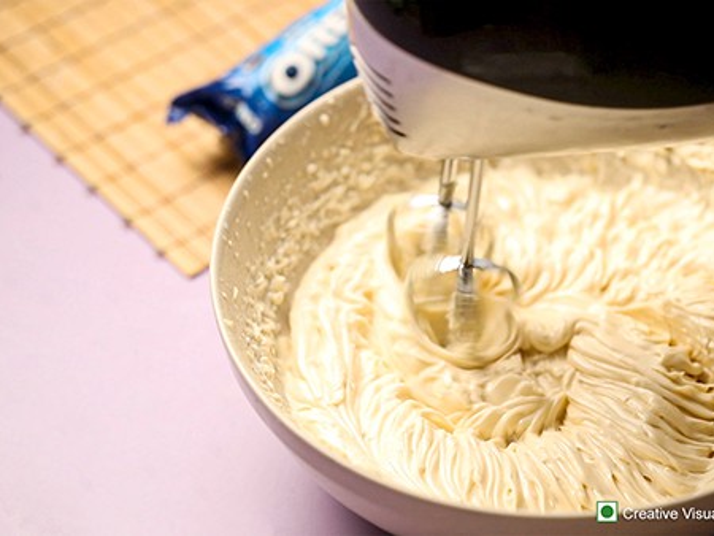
Comparing the metal whisk attachment at (465, 295) with the bowl rim, the nearer to the camera is the bowl rim.
The span of the metal whisk attachment at (465, 295) from edge to edge is 40mm.
The distance of the bowl rim at (376, 479) from the metal whisk attachment at (465, 295) is about 114mm.
